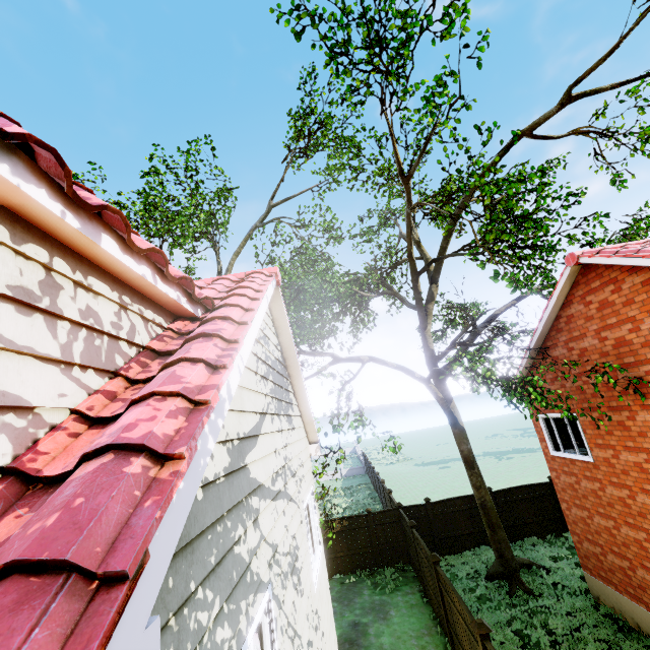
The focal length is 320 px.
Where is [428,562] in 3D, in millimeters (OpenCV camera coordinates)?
(3410, 7844, 10750)

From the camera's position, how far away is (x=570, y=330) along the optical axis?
31.3 feet

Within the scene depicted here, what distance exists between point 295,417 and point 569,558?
1374 cm

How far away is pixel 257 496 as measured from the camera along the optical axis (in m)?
3.32

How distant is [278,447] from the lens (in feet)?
15.4

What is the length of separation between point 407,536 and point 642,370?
11.5 metres

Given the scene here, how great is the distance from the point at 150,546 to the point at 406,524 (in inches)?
625

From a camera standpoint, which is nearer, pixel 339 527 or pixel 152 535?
pixel 152 535

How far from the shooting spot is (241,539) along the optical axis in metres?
2.67

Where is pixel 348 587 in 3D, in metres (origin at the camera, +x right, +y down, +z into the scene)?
(1.03, 11.30, 13.99)

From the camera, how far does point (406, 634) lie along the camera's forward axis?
10461 mm

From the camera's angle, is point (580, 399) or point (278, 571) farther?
point (580, 399)

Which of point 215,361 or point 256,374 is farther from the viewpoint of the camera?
point 256,374

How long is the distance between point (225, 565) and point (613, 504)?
11.5 meters

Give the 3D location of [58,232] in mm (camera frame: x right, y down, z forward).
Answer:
(-1487, -518, 1812)

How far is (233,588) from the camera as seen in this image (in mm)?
2350

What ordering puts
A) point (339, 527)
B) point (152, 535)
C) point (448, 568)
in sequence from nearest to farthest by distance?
point (152, 535) → point (448, 568) → point (339, 527)

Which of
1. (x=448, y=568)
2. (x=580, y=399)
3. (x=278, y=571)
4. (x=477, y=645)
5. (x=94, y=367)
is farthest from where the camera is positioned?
(x=448, y=568)

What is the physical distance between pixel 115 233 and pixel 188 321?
1.25 m

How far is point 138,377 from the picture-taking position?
2188 mm

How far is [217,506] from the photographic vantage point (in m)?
2.29

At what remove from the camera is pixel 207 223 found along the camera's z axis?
1902 centimetres

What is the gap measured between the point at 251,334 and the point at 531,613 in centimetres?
1355
